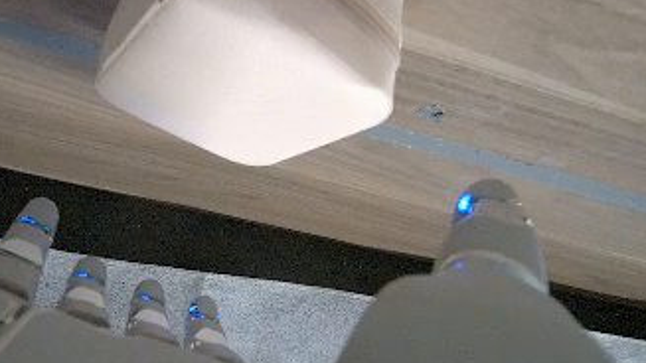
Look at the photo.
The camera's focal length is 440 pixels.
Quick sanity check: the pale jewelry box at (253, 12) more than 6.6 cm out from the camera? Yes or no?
yes
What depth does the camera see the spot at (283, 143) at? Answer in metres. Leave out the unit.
0.201
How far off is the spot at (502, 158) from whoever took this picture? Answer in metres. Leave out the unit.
0.321
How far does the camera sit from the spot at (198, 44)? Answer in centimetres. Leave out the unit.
14.5
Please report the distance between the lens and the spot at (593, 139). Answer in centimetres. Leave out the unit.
29.3
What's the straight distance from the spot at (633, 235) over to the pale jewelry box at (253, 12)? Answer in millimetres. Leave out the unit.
434
